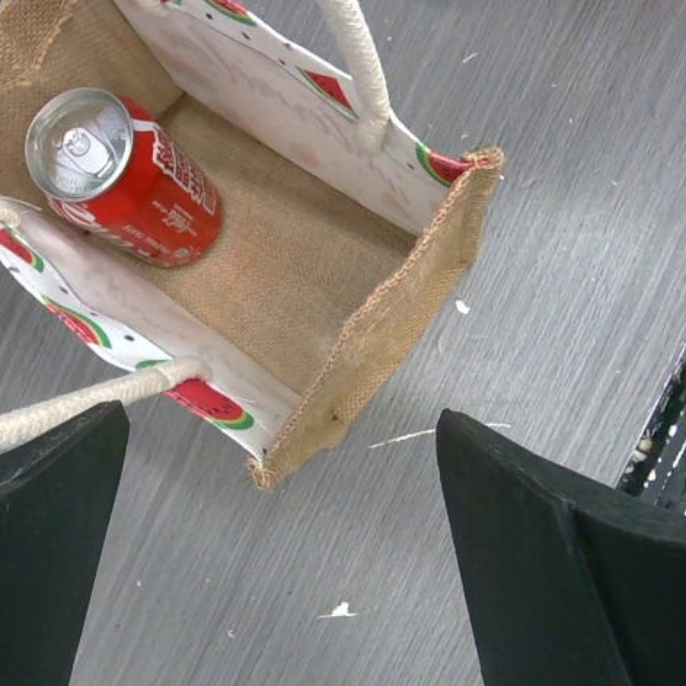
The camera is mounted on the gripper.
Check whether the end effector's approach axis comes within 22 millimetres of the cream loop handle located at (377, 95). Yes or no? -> no
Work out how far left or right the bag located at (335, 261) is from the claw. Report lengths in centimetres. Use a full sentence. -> Compared with the fingertips, the bag located at (335, 261) sits off to the side by 3.0 centimetres right.
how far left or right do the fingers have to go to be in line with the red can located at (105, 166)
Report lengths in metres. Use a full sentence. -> With respect to the gripper tips, the lateral displacement of the red can located at (105, 166) is 0.080 metres left.
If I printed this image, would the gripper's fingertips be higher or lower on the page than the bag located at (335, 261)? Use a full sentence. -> The gripper's fingertips are lower in the image.
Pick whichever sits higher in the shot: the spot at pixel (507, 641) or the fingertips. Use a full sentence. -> The fingertips are higher in the shot.
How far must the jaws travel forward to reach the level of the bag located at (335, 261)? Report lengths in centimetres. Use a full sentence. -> The bag located at (335, 261) lies ahead of the gripper tips, along the gripper axis, by 17.8 centimetres.
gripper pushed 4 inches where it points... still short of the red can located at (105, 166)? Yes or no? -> yes
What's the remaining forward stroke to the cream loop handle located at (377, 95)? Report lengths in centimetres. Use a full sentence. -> The cream loop handle located at (377, 95) lies ahead of the gripper tips, along the gripper axis, by 9.4 centimetres.
